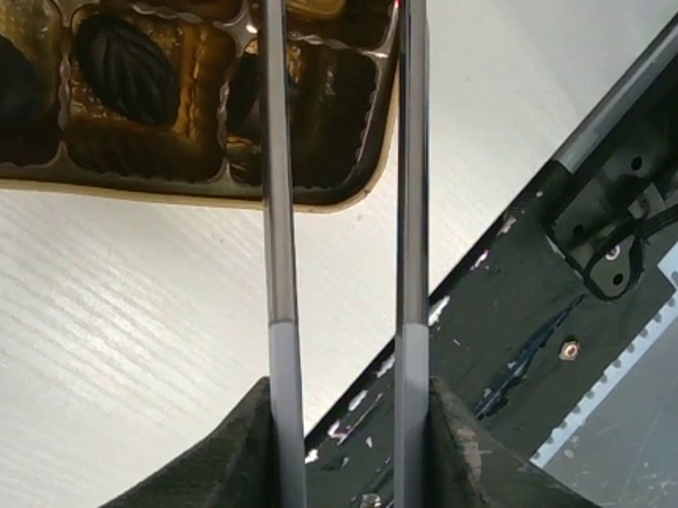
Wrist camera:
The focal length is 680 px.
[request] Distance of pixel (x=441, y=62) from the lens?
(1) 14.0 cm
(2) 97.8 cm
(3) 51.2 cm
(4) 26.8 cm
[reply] (4) 26.8 cm
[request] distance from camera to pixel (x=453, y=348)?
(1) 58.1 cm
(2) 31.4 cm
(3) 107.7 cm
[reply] (2) 31.4 cm
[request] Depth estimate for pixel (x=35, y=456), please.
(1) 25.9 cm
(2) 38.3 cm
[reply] (1) 25.9 cm
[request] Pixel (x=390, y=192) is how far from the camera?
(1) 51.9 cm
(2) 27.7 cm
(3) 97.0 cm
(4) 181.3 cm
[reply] (2) 27.7 cm
